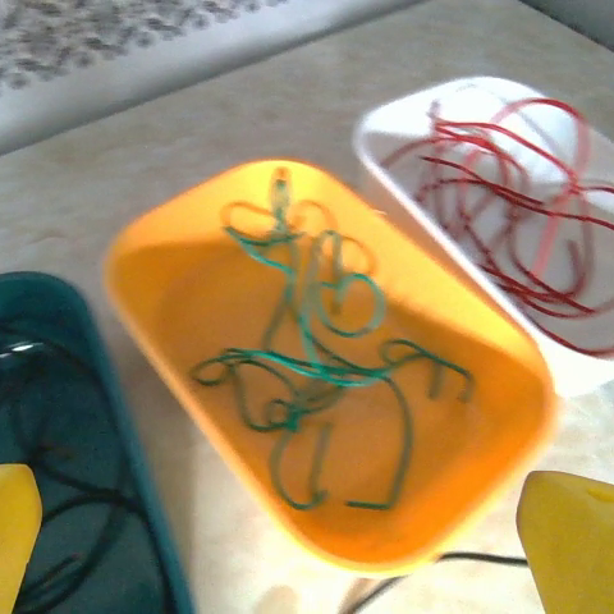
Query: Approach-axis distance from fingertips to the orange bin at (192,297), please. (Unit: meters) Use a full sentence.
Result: In the pointing direction, the distance still to close between the jaws and the orange bin at (192,297) is 0.250 meters.
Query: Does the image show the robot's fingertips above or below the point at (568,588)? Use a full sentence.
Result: In the image, the robot's fingertips are above the point at (568,588).
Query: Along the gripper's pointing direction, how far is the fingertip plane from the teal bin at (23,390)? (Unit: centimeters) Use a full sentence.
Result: The fingertips would draw level with the teal bin at (23,390) after a forward move of 18.9 centimeters.
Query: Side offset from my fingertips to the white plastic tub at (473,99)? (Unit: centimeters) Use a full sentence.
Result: The left/right gap between the gripper fingers and the white plastic tub at (473,99) measures 15.7 centimeters to the right.
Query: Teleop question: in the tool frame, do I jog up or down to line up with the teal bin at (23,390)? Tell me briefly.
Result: Shift down.
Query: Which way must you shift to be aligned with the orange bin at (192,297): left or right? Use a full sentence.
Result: Measured against the claw, the orange bin at (192,297) lies left.
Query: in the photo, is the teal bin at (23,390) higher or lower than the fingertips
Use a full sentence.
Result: The teal bin at (23,390) is higher in the photo.
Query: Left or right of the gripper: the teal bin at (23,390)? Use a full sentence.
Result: With respect to the fingers, the teal bin at (23,390) is located on the left.
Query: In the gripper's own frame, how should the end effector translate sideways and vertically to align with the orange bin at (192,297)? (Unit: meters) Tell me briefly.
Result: It's 0.059 meters to the left and 0.073 meters down.
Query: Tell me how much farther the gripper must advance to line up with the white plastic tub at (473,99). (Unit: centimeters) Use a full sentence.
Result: Along where the gripper points, the separation between its tips and the white plastic tub at (473,99) is 36.5 centimeters.
